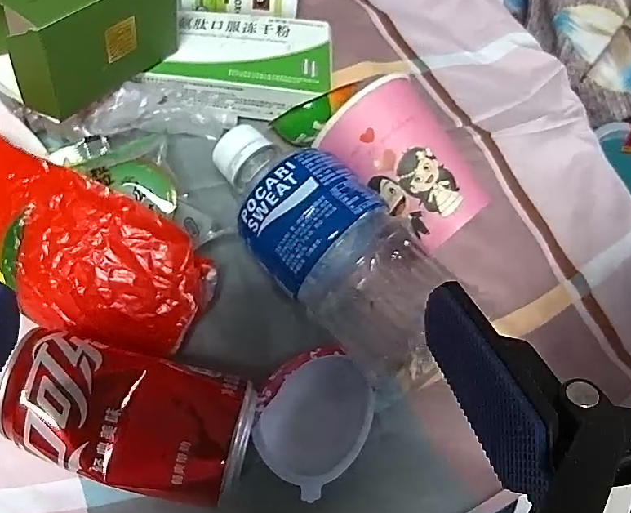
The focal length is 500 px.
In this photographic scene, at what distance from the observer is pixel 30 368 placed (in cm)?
16.5

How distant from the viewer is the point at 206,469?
0.548 feet

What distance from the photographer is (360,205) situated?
0.728 feet

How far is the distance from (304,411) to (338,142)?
5.28 inches

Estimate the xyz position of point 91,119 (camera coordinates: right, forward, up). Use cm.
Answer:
(-12.6, 25.5, 7.5)

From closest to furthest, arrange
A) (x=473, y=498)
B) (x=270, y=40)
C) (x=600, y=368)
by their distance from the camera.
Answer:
(x=473, y=498) → (x=600, y=368) → (x=270, y=40)

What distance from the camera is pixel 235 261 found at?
0.871 feet

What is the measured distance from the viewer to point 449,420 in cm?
24.3

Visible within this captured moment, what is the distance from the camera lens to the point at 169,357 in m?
0.219

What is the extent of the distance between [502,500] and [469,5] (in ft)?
1.274

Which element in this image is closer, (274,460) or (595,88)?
(274,460)

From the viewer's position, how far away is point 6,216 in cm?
20.6

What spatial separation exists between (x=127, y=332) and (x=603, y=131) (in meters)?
0.507

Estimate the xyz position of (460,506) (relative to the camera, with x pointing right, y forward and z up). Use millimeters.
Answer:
(75, 218, -124)

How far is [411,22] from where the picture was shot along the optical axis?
0.397 metres

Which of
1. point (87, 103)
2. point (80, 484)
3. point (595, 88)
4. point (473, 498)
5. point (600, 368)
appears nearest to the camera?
point (80, 484)

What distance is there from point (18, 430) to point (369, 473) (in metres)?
0.153

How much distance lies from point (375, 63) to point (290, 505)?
0.307 meters

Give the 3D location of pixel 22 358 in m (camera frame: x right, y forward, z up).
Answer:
(-0.108, 0.166, -0.044)

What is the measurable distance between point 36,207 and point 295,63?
0.181 metres

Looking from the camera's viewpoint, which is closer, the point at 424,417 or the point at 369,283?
the point at 369,283

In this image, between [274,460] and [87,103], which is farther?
[87,103]

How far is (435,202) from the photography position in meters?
0.246
